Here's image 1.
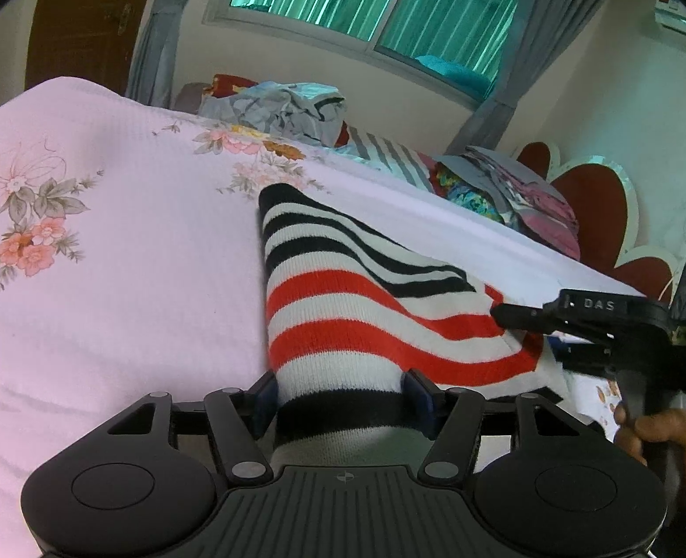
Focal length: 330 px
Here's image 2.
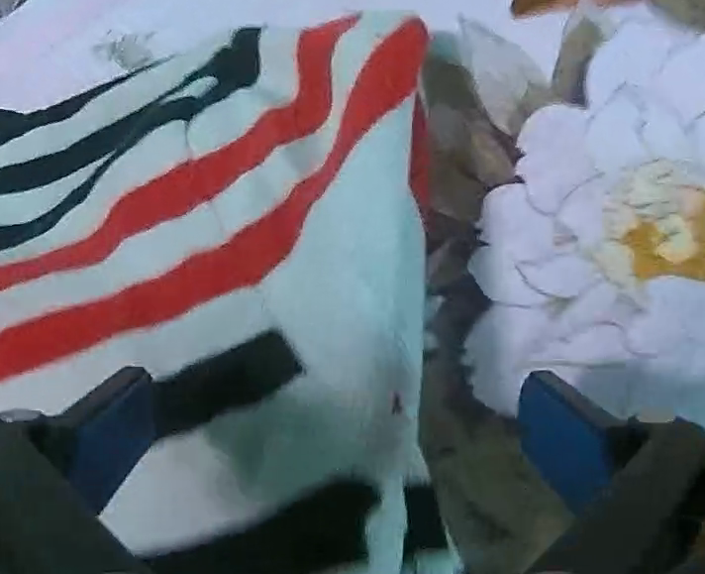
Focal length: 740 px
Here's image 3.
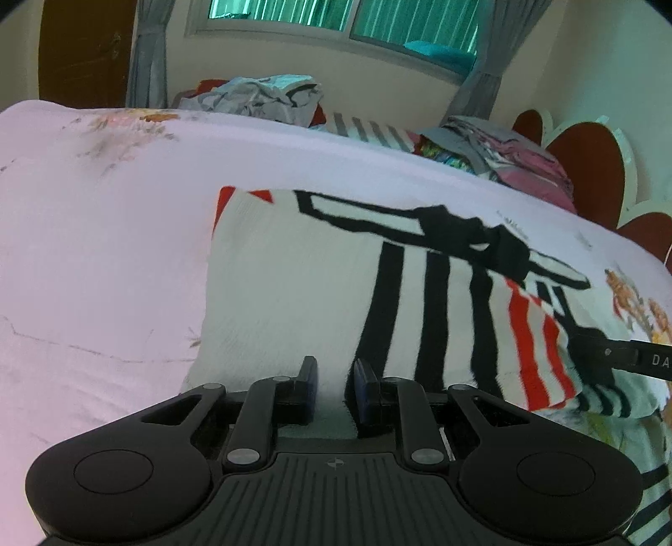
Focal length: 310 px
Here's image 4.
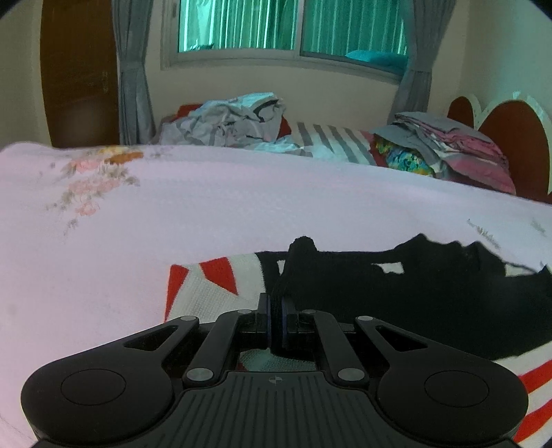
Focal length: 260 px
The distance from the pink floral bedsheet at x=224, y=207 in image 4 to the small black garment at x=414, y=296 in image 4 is 194mm.
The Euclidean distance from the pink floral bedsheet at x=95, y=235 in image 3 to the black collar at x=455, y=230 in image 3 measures 334mm.
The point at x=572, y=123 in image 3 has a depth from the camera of 1085mm.
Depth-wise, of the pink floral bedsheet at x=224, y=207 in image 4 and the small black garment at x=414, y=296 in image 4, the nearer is the small black garment.
